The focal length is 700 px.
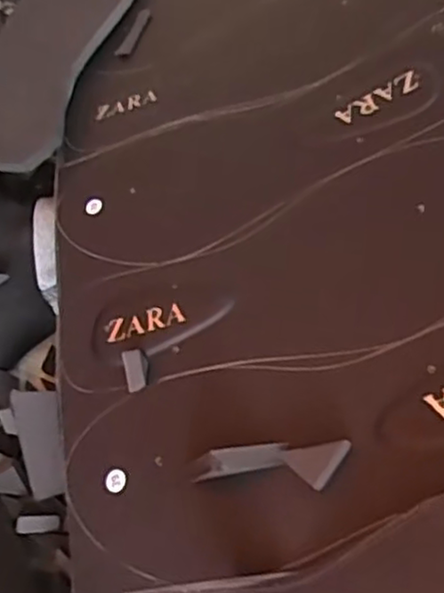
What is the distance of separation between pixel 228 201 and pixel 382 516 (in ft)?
0.604

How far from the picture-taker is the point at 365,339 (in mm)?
323

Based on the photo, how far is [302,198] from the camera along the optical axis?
0.367 m

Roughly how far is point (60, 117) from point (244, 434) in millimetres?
267

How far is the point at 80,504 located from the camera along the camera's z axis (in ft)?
1.134

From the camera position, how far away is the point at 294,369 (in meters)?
0.331

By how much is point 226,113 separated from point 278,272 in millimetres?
129

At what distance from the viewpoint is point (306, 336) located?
1.100 ft

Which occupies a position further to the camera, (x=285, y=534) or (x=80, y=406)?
(x=80, y=406)

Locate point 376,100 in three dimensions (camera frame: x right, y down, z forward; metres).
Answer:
(0.083, -0.105, 0.379)

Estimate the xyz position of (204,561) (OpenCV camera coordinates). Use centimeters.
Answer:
(-0.8, 11.4, 30.6)

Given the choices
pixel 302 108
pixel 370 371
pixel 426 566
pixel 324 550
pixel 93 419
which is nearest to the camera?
pixel 426 566

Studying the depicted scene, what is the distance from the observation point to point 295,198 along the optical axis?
369mm

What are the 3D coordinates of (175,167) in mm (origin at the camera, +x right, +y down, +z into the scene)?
(-28, -78, 425)

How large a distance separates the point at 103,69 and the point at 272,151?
178 millimetres

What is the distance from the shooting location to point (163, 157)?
17.06 inches

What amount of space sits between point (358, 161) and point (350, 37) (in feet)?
0.316

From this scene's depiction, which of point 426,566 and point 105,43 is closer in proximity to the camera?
point 426,566

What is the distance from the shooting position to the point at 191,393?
1.137 feet

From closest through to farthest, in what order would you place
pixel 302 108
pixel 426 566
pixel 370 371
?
pixel 426 566
pixel 370 371
pixel 302 108

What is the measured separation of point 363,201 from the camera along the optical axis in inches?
13.92

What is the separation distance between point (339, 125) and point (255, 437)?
0.572 feet
